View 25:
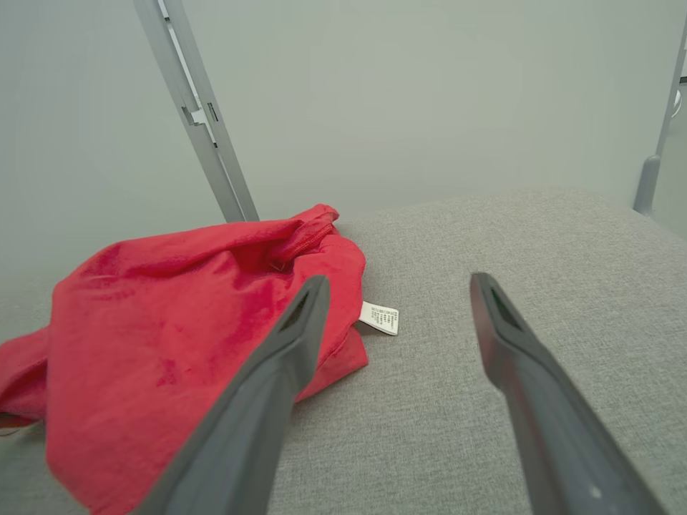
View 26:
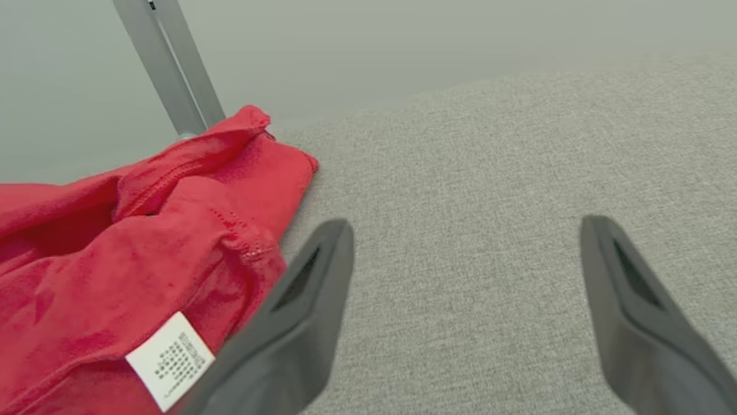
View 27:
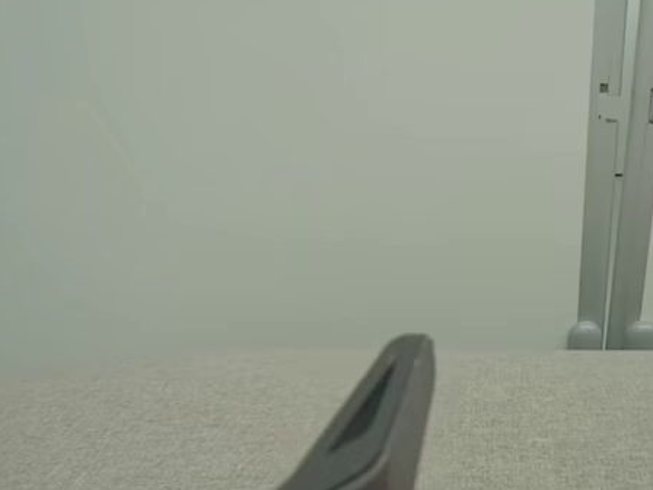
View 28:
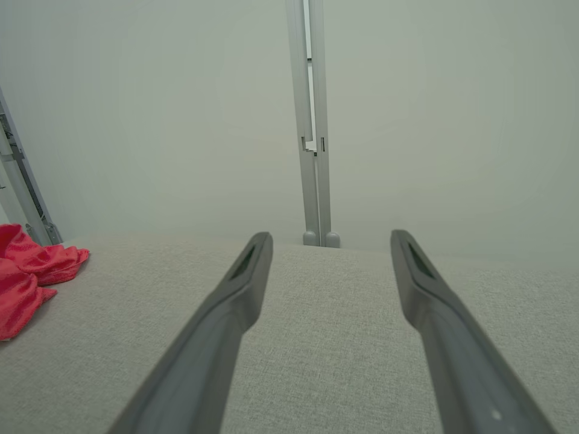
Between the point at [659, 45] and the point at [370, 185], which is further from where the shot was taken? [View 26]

The point at [659, 45].

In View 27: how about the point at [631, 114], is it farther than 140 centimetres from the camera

No.

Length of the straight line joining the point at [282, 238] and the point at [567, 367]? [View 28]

72.5 centimetres.

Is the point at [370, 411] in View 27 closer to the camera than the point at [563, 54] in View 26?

Yes.

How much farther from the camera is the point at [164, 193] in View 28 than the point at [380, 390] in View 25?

75.9 centimetres.

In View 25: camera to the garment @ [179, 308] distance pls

26.5 centimetres.

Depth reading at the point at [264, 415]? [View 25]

7.0 centimetres.

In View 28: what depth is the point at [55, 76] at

94.8 centimetres.

